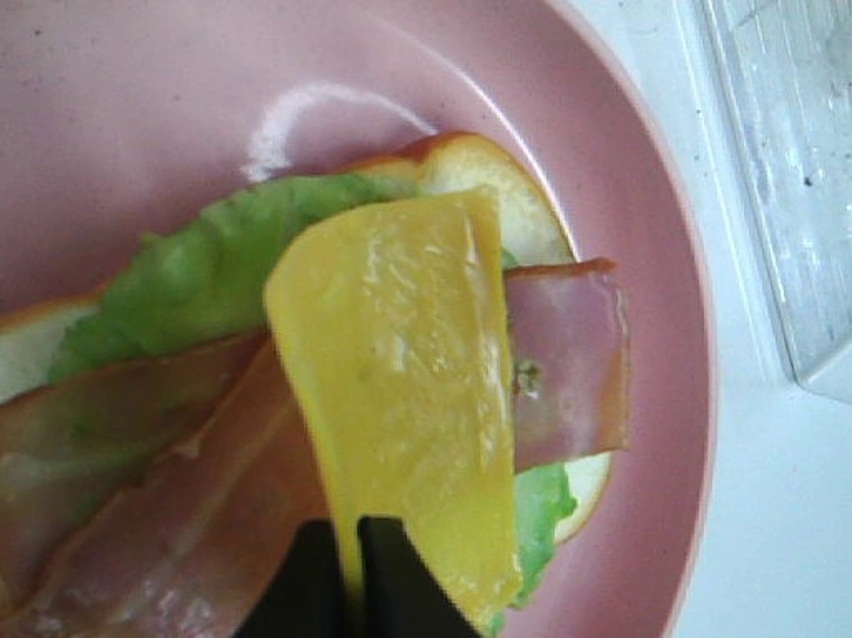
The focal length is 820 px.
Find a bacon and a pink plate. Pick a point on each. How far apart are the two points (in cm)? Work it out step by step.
Bacon: at (565, 308), depth ≈ 16.4 cm
Pink plate: at (4, 142), depth ≈ 13.9 cm
Gap across the image ≈ 10.5 cm
Depth gap = 16.4 - 13.9 = 2.5 cm
Distance = √(gap across the image² + depth gap²) = √(10.5² + 2.5²) = 10.8 cm
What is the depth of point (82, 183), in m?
0.147
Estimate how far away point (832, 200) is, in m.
0.260
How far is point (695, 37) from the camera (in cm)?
22.2
